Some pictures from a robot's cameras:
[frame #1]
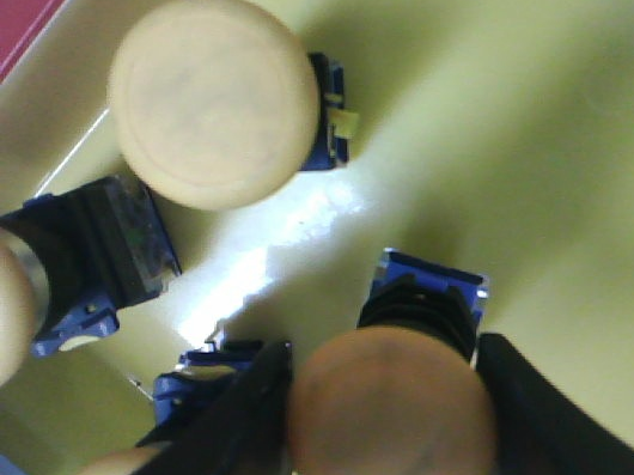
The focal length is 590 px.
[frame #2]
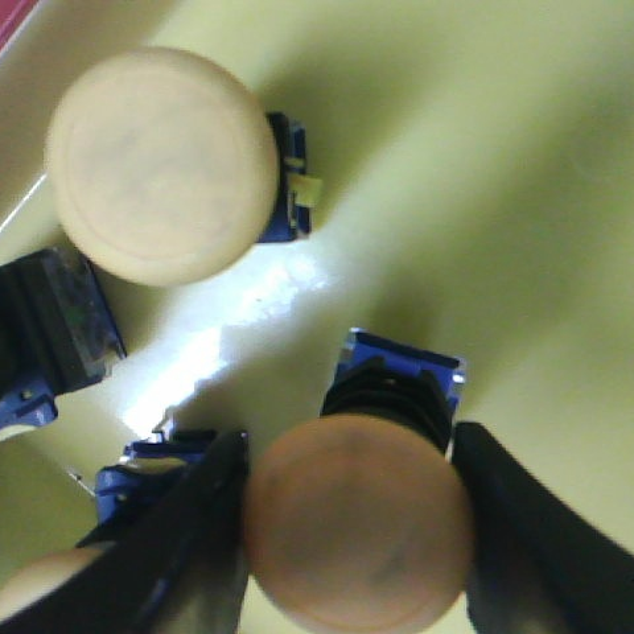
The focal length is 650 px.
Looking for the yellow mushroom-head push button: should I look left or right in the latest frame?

left

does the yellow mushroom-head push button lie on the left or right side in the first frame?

left

